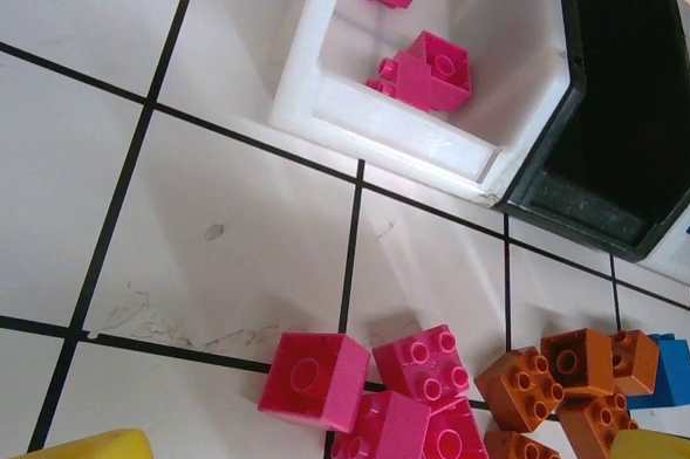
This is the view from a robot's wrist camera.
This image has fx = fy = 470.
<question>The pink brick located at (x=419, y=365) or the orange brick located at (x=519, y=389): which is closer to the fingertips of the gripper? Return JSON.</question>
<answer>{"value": "pink brick"}</answer>
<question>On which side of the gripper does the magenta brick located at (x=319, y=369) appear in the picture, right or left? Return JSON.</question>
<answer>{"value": "left"}</answer>
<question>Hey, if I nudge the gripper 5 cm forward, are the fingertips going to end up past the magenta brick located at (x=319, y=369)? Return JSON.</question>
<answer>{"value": false}</answer>
